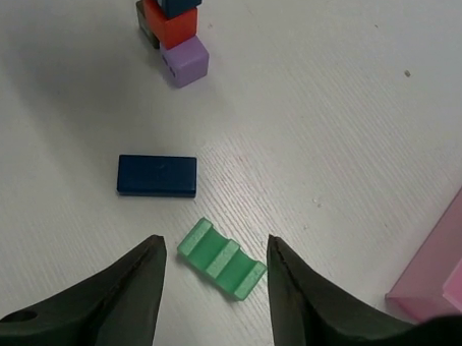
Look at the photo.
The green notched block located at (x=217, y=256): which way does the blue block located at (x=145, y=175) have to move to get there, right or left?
right
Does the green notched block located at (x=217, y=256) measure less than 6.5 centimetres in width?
Yes
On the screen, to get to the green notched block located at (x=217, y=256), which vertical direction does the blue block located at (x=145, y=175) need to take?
down
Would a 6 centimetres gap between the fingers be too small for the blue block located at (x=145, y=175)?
No
